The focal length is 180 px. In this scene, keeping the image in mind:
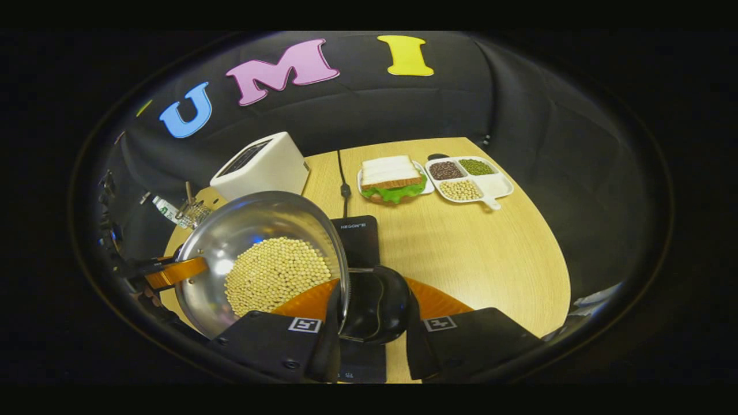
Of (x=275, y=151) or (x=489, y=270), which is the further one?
(x=275, y=151)

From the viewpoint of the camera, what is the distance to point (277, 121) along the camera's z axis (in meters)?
0.431

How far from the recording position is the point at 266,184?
24.6cm

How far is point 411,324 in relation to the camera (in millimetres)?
75

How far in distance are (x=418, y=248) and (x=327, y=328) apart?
181mm

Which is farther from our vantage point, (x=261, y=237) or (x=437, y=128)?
(x=437, y=128)

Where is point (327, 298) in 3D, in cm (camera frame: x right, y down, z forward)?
(-2.7, 5.7, 10.0)

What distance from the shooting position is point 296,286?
171mm

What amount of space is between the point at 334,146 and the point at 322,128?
9.5 centimetres

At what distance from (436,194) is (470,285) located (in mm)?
180

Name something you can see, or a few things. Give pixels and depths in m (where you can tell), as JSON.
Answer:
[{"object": "sandwich", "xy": [392, 179], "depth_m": 0.270}, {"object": "tabletop", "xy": [478, 253], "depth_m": 0.201}, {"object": "cooktop", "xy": [361, 238]}]

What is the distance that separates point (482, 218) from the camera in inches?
9.28

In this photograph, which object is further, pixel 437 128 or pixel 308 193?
pixel 437 128

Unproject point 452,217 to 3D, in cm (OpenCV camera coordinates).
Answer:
(12.7, -0.8, 24.7)

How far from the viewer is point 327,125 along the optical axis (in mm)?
490

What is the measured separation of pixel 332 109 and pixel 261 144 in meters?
0.285

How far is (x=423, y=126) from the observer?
0.509m

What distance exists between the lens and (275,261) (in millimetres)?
194
